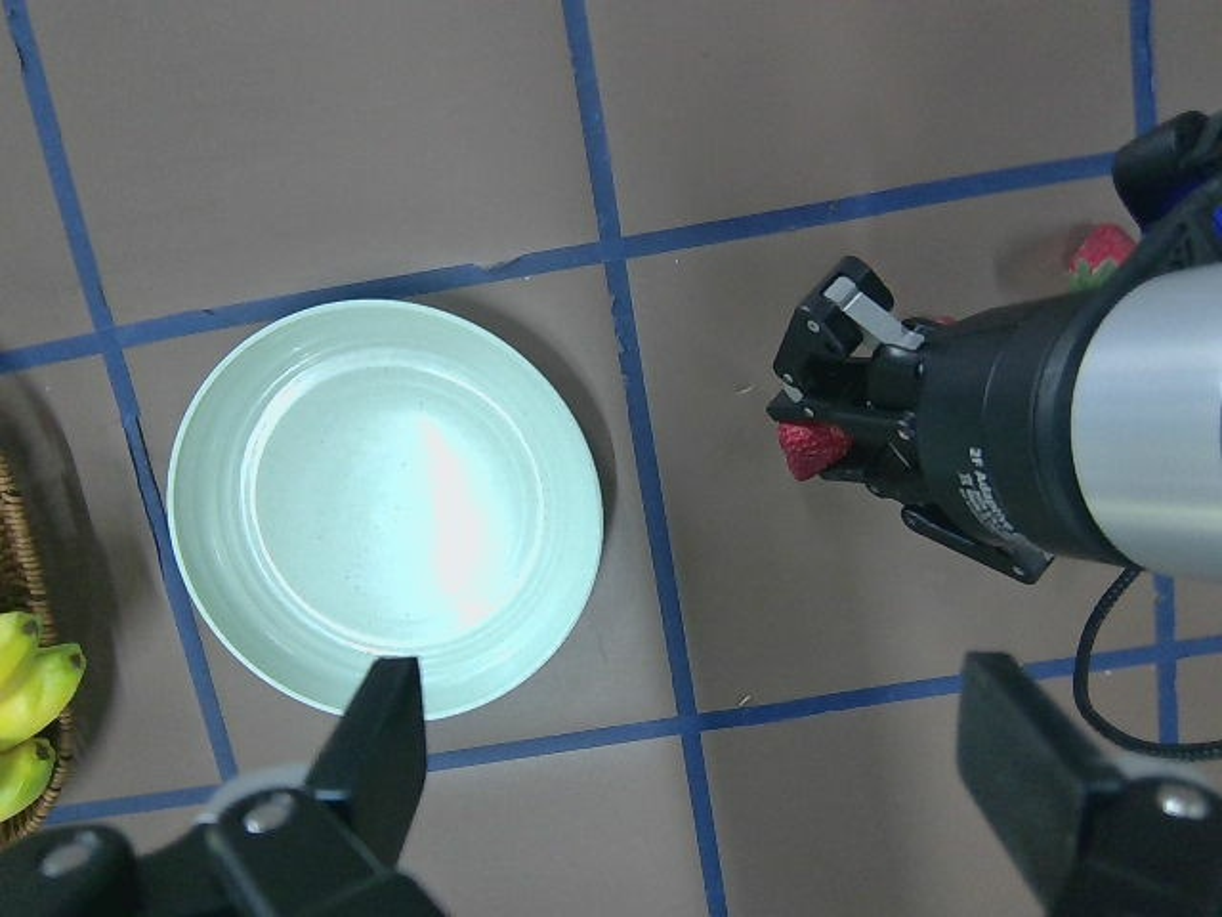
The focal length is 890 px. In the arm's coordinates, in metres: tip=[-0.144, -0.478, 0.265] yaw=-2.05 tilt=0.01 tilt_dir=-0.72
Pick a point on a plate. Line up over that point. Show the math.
Plate: at (384, 482)
Spot straight below the gripper: (661, 429)
Gap right in the picture ≈ -0.132 m
Gap up in the picture ≈ -0.022 m
Picture right, in the arm's axes = (cos(yaw), sin(yaw)) = (cos(-2.05), sin(-2.05)) = (-0.461, -0.887)
Picture up, in the arm's axes = (-sin(yaw), cos(yaw)) = (0.887, -0.461)
Move = gap right * picture right + gap up * picture up = -0.132 * (-0.461, -0.887) + (-0.022) * (0.887, -0.461) = (0.041, 0.127) m
New position = tip + move = (-0.144, -0.478) + (0.041, 0.127) = (-0.103, -0.351) m
Distance to move = sqrt(0.041^2 + 0.127^2) = 0.133 m
Lined up before moving (within 0.02 m)? 0.133 >= 0.02, so no
